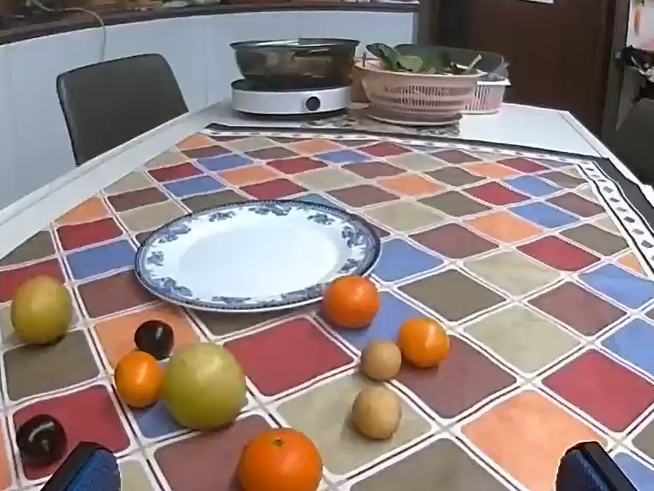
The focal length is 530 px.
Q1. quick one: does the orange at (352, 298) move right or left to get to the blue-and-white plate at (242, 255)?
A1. Left

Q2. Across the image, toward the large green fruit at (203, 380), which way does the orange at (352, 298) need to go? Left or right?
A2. Left

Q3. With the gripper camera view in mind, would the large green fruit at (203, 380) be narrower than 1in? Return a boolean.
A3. False

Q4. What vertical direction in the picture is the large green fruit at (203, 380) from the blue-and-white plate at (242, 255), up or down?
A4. Down

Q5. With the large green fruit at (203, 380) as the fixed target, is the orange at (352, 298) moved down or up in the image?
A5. Down

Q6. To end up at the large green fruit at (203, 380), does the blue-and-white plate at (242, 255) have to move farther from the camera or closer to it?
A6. Closer

